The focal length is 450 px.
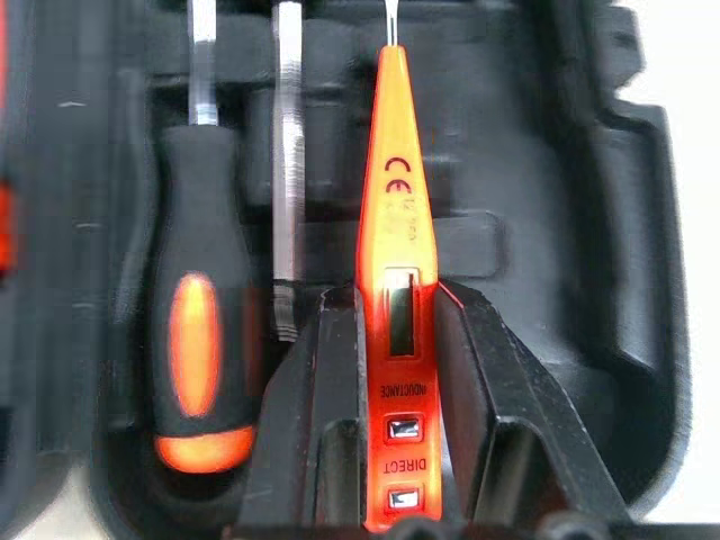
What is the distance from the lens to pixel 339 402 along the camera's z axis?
60 mm

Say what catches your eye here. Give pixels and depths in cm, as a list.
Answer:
- black-and-orange screwdriver (197,339): 9.7 cm
- slim orange tester screwdriver (390,236): 9.1 cm

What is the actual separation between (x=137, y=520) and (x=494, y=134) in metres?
0.13

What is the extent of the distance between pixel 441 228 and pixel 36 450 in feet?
0.36

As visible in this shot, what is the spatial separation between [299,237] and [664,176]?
9.4 cm

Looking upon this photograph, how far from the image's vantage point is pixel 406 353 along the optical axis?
0.09 meters

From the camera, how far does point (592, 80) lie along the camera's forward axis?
0.385 feet

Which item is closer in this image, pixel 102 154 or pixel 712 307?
pixel 102 154

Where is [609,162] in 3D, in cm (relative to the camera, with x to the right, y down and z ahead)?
(6.6, -2.9, 11.7)

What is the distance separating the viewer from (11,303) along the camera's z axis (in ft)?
0.31

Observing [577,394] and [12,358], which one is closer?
[12,358]

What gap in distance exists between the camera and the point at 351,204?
0.382 ft

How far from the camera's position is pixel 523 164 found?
13.2 cm

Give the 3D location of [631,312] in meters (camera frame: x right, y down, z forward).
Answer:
(0.068, 0.010, 0.110)

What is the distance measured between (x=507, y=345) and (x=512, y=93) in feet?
0.32

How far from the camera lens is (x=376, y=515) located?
0.285 ft

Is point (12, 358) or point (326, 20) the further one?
point (326, 20)

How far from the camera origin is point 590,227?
12.3 centimetres
